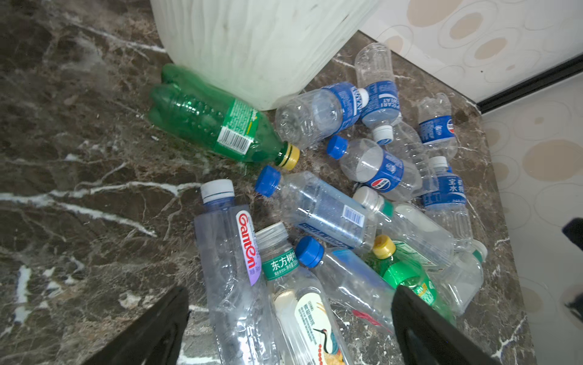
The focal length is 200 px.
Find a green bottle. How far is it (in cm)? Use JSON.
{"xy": [197, 112], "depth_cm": 19.4}
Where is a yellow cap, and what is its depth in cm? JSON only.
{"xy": [292, 154], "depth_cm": 24.9}
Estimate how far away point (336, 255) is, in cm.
24.3
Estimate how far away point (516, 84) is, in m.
0.598
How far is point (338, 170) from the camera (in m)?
0.328
